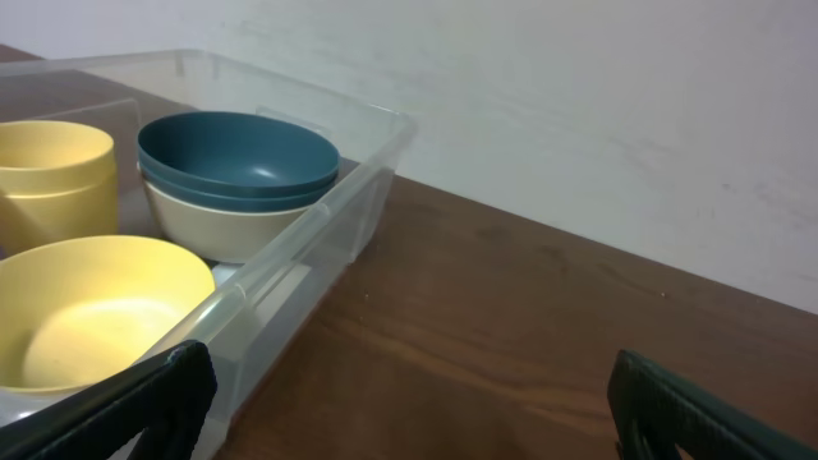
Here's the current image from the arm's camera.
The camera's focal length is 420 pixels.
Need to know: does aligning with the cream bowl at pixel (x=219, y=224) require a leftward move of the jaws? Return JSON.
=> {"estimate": true}
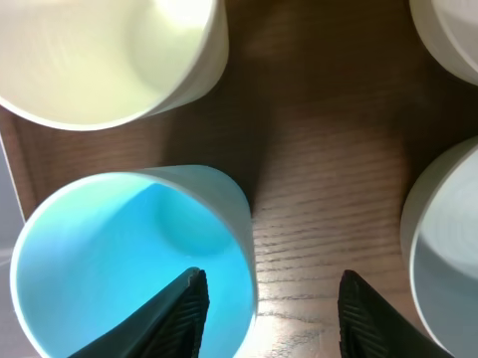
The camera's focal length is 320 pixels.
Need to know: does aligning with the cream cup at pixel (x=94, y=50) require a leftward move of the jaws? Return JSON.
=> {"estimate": true}
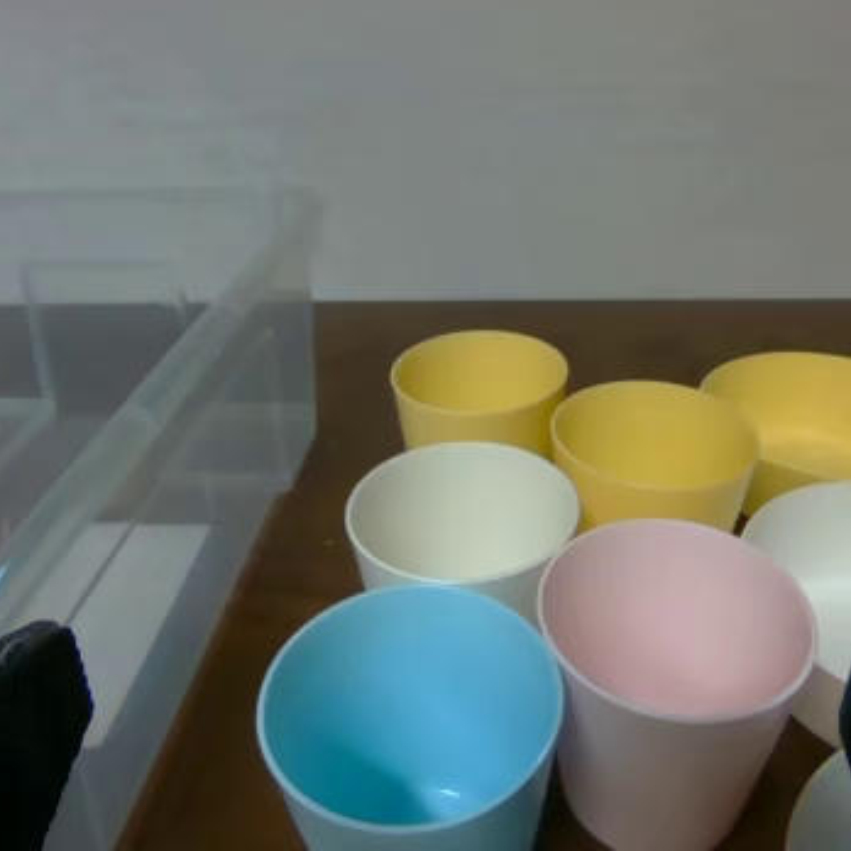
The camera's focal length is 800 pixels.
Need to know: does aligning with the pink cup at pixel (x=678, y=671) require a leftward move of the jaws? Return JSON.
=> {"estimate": false}
